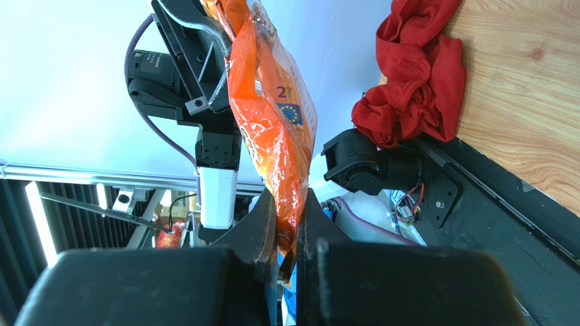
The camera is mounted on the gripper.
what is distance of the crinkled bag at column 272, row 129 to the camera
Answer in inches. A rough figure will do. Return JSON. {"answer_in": 5}
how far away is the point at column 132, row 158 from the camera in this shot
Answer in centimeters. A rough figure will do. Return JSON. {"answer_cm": 75}
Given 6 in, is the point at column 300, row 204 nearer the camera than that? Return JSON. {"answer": true}
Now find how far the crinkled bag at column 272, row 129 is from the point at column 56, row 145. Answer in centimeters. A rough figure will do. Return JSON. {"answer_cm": 82}
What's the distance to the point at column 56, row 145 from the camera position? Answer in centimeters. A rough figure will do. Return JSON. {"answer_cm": 72}
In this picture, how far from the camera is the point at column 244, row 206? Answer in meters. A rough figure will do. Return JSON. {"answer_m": 0.57}
